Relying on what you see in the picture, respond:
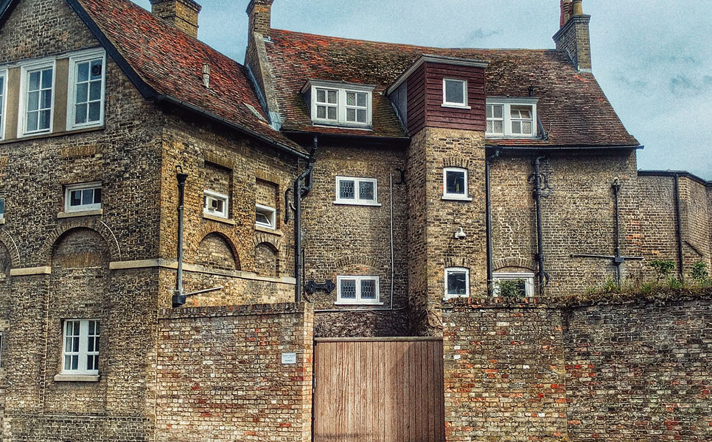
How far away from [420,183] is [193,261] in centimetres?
737

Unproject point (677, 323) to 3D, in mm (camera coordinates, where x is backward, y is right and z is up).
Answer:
(-14568, 5570, -1770)

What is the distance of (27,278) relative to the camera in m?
19.2

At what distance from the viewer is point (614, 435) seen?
14.7 m

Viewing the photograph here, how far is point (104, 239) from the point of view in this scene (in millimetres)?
18541

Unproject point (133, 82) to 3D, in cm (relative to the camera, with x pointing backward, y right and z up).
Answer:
(-1860, -506, 315)

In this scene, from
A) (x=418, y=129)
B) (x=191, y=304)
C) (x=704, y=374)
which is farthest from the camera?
(x=418, y=129)

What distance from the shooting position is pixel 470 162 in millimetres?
23414

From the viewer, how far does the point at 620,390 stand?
14779 millimetres

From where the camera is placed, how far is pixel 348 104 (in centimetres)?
2485

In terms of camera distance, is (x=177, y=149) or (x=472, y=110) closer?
(x=177, y=149)

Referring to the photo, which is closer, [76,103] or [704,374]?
[704,374]

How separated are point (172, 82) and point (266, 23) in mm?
8339

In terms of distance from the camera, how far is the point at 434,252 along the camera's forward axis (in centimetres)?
2260

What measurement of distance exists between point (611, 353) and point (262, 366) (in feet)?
21.3

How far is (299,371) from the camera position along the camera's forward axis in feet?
52.0

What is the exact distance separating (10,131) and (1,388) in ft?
20.3

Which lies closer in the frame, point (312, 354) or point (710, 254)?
point (312, 354)

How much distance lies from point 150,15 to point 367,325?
10.9 m

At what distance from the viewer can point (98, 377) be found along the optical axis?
17.8 meters

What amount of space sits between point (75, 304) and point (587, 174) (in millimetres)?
14909

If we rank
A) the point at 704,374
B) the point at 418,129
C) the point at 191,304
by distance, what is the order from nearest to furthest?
the point at 704,374 < the point at 191,304 < the point at 418,129

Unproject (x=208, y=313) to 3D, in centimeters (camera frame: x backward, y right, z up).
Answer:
(-1700, -302, -190)
